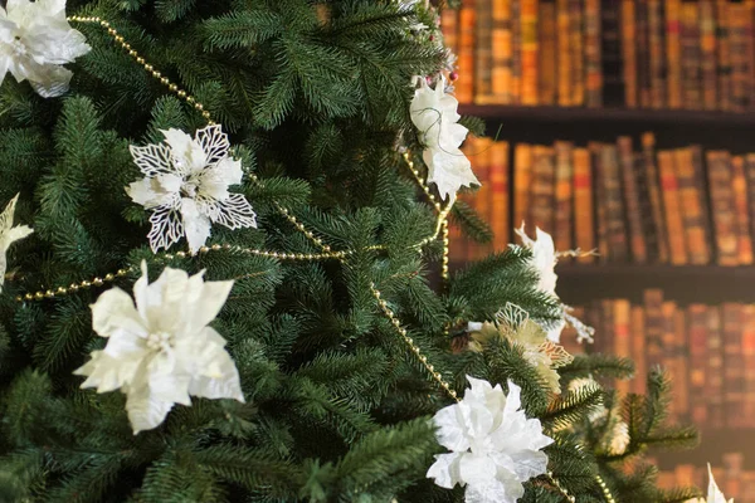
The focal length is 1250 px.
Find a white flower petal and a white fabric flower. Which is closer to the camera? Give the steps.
White flower petal: at (195, 224), depth ≈ 191.0 cm
White fabric flower: at (161, 346), depth ≈ 169.8 cm
Depths: 169.8 < 191.0
Answer: white fabric flower
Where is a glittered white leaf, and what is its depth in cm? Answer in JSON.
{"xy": [165, 228], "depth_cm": 192.6}
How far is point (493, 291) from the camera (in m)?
2.250
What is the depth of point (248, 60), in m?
2.138
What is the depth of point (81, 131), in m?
1.897
